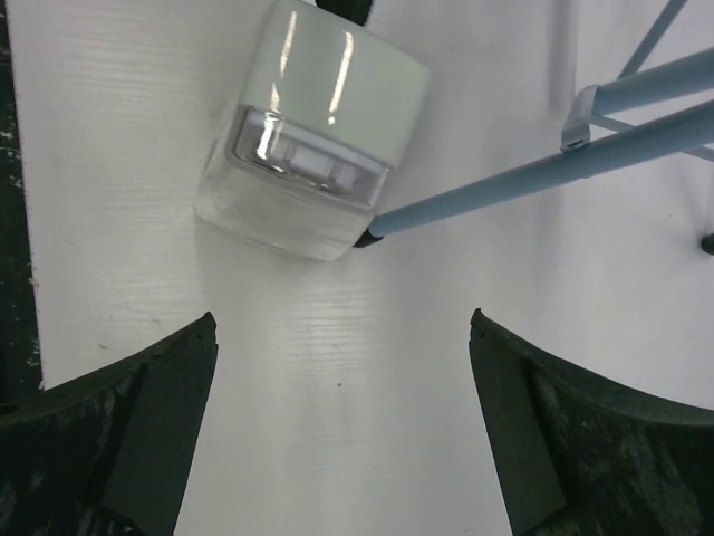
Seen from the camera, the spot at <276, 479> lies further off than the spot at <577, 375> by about 22.2 cm.
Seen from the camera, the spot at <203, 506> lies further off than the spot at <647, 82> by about 7.2 cm.
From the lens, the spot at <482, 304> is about 32.6 cm away.
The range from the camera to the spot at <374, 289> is 30.7 cm.
